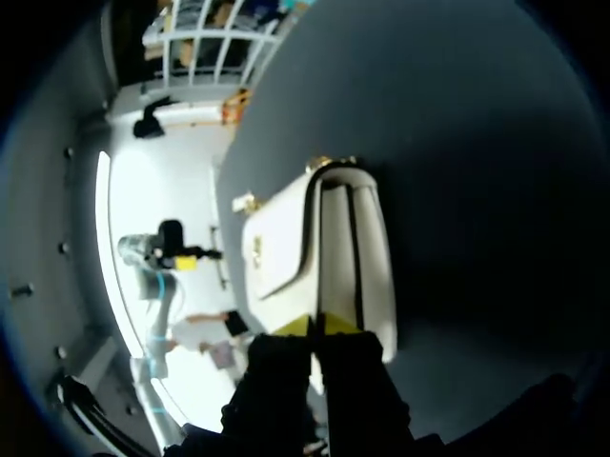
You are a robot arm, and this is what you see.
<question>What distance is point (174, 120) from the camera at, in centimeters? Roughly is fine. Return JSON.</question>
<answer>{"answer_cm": 216}</answer>
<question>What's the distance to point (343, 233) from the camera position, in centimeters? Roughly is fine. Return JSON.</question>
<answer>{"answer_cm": 13}</answer>
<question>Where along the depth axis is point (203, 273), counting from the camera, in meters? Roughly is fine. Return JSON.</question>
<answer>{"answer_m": 2.36}</answer>
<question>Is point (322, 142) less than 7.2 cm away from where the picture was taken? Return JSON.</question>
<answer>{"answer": false}</answer>
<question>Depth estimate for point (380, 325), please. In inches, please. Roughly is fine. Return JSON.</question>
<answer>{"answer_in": 5}</answer>
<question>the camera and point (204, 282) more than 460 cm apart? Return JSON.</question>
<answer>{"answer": false}</answer>
